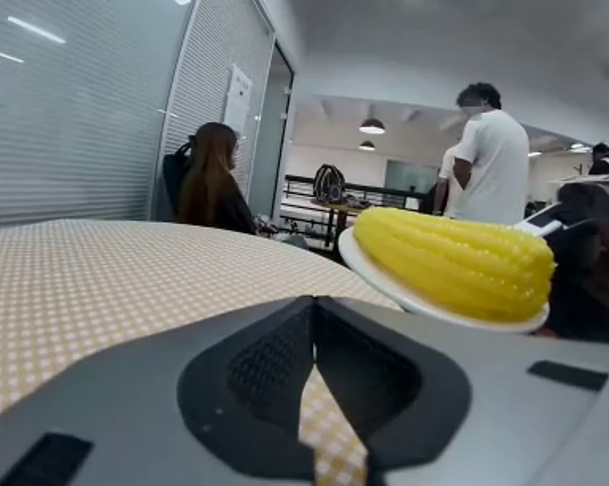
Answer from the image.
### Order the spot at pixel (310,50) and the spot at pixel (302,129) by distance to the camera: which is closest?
the spot at pixel (310,50)

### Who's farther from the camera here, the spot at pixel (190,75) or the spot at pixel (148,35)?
the spot at pixel (190,75)

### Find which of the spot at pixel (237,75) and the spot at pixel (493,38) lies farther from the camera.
the spot at pixel (493,38)

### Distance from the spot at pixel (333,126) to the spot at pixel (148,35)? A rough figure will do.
around 3.3 metres

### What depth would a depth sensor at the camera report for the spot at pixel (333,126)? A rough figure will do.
around 3.6 metres

